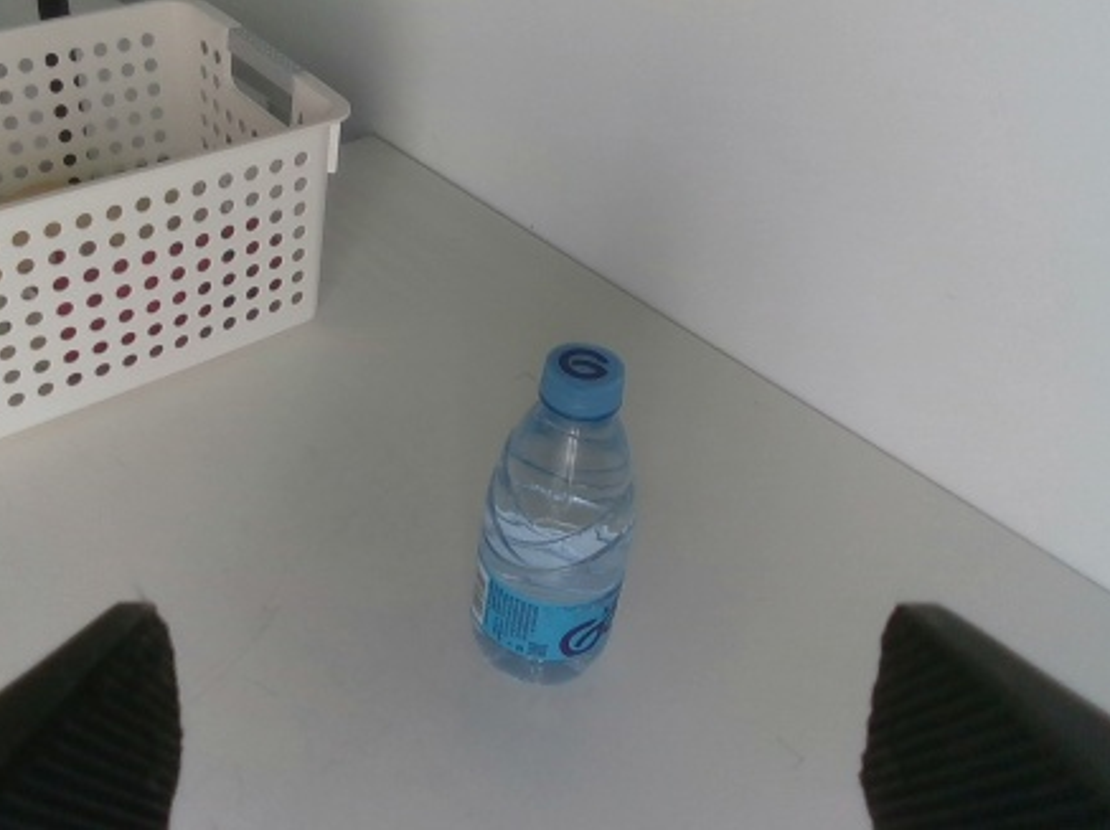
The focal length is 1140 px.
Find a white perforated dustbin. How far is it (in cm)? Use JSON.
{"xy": [64, 237], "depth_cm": 54.5}
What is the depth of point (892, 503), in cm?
64.0
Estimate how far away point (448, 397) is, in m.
0.69
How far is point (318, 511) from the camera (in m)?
0.60
